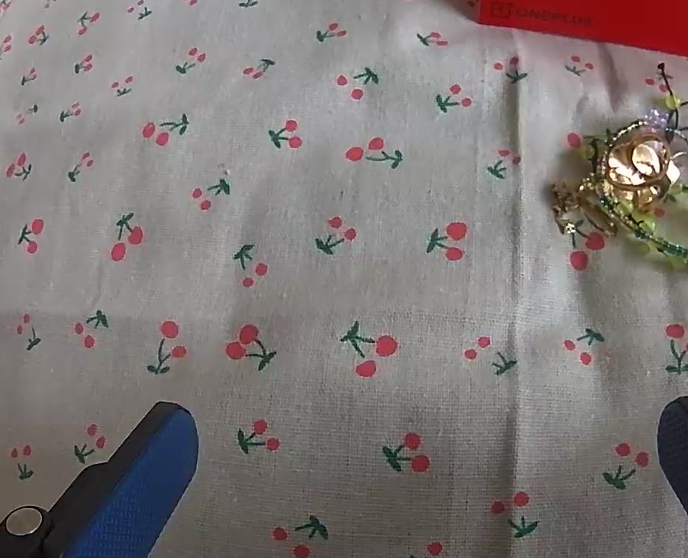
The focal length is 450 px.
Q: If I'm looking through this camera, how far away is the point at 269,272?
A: 169 mm
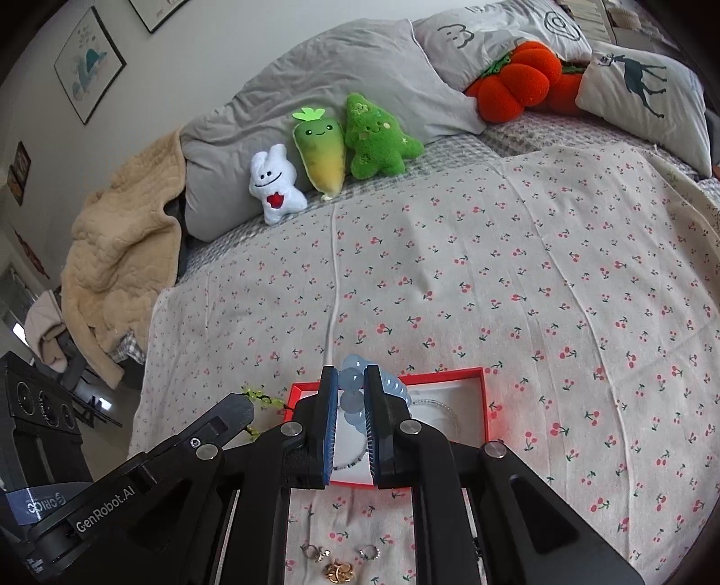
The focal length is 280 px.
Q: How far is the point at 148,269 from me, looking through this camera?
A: 734 mm
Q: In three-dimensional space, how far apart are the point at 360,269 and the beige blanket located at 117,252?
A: 873 mm
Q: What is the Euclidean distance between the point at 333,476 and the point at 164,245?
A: 873 mm
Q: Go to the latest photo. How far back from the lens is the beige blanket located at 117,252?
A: 680 mm
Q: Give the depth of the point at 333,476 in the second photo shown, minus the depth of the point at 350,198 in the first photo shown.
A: 28 mm
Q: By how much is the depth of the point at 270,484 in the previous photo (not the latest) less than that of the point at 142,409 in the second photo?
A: 360 mm
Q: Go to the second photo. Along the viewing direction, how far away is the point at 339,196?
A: 586 mm
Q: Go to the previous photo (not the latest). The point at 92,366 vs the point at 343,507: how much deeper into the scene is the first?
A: 32 mm
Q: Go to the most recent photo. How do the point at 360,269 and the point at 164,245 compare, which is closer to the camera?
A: the point at 360,269
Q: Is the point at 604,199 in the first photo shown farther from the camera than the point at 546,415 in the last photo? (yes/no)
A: no
